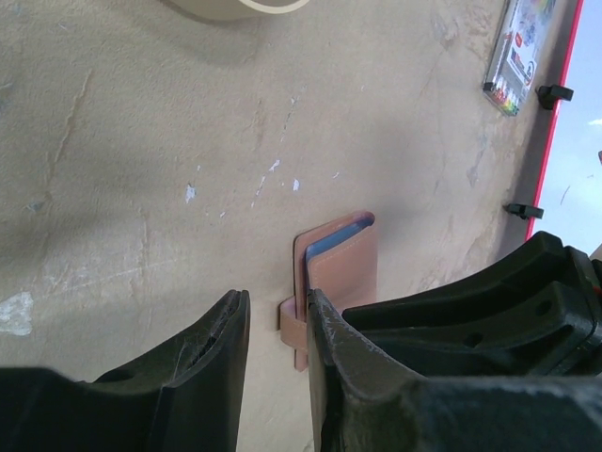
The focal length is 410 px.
> So how far away from us is the spot at pixel x=272, y=293 in this picture? Round it. Tell me briefly.
About 25 cm from the camera.
> Nearer to camera: the spot at pixel x=399, y=336, or the spot at pixel x=252, y=410? Answer in a sentence.
The spot at pixel x=399, y=336 is closest.
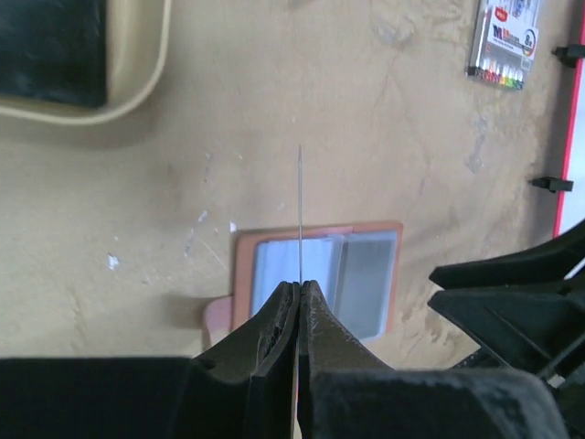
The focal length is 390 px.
> So how far away from us is the spot at pixel x=547, y=322 in this picture? Round it. Tell me briefly.
About 23 cm from the camera.
> Nearer to camera: the spot at pixel x=492, y=78, or the spot at pixel x=335, y=150? Answer in a sentence.
The spot at pixel x=335, y=150 is closest.
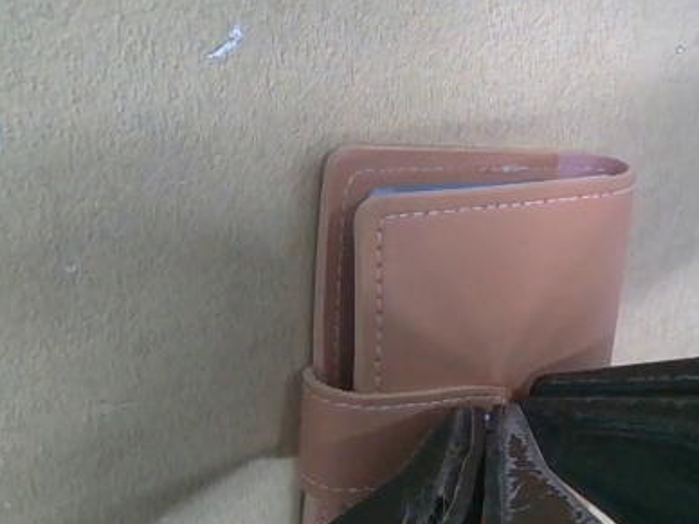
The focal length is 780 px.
> So how far away from us is the spot at pixel x=683, y=180 in this picture? Round it. Tell me briefly.
About 20 cm from the camera.
> Nearer to camera: the spot at pixel x=20, y=13, or the spot at pixel x=537, y=276? Answer in a sentence.
The spot at pixel x=20, y=13 is closest.
